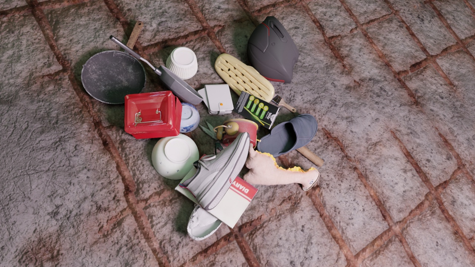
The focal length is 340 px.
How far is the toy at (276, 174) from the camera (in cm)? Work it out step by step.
Edges: (246, 159), (315, 184)
Physical size across the line of sight ≈ 24.2 cm
Apparent size = √((315 − 246)² + (184 − 159)²) = 73 px
Depth = focal length × physical size / apparent size = 340 × 24.2 / 73 = 112.7 cm
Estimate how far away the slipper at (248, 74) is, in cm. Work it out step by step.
Edges: (217, 56), (270, 101)
Physical size across the line of sight ≈ 25.3 cm
Apparent size = √((270 − 217)² + (101 − 56)²) = 70 px
Depth = focal length × physical size / apparent size = 340 × 25.3 / 70 = 122.9 cm
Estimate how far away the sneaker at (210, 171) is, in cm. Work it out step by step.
Edges: (246, 132), (198, 203)
Physical size across the line of sight ≈ 25.7 cm
Apparent size = √((246 − 198)² + (203 − 132)²) = 86 px
Depth = focal length × physical size / apparent size = 340 × 25.7 / 86 = 101.6 cm
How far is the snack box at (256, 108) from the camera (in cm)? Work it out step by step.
Edges: (237, 101), (275, 119)
Physical size across the line of sight ≈ 14.6 cm
Apparent size = √((275 − 237)² + (119 − 101)²) = 42 px
Depth = focal length × physical size / apparent size = 340 × 14.6 / 42 = 118.2 cm
